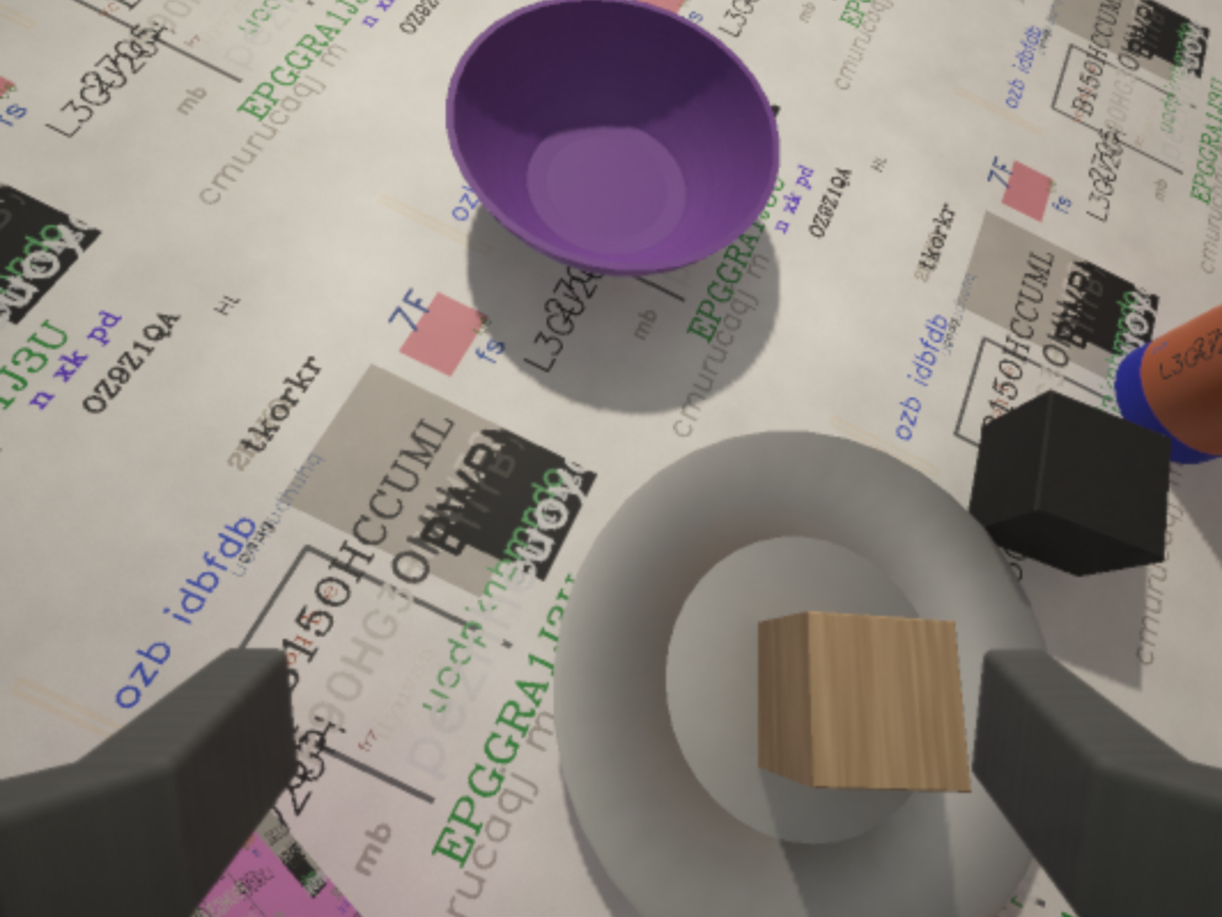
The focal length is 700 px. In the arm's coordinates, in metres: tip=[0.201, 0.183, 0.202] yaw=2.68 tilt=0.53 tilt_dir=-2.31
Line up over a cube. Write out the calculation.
Cube: at (862, 702)
Where the gripper would land: (568, 691)
Gap right in the picture ≈ 0.086 m
Gap up in the picture ≈ -0.003 m
Picture right, in the arm's axes = (cos(yaw), sin(yaw)) = (cos(2.68), sin(2.68)) = (-0.895, 0.445)
Picture up, in the arm's axes = (-sin(yaw), cos(yaw)) = (-0.445, -0.895)
Move = gap right × picture right + gap up × picture up = 0.086 × (-0.895, 0.445) + (-0.003) × (-0.445, -0.895) = (-0.076, 0.041) m
Goal = tip + move = (0.201, 0.183) + (-0.076, 0.041) = (0.125, 0.224) m
Length of the move = √((-0.076)² + 0.041²) = 0.086 m
Lined up already (within 0.02 m)? 0.086 ≥ 0.02, so no
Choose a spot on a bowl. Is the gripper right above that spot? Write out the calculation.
Bowl: at (612, 134)
Where the gripper would land: (568, 691)
Gap right in the picture ≈ 0.014 m
Gap up in the picture ≈ 0.241 m
Picture right, in the arm's axes = (cos(yaw), sin(yaw)) = (cos(2.68), sin(2.68)) = (-0.895, 0.445)
Picture up, in the arm's axes = (-sin(yaw), cos(yaw)) = (-0.445, -0.895)
Move = gap right × picture right + gap up × picture up = 0.014 × (-0.895, 0.445) + 0.241 × (-0.445, -0.895) = (-0.120, -0.209) m
Goal = tip + move = (0.201, 0.183) + (-0.120, -0.209) = (0.081, -0.026) m
Length of the move = √((-0.120)² + (-0.209)²) = 0.241 m
Lined up (within 0.02 m)? 0.241 ≥ 0.02, so no
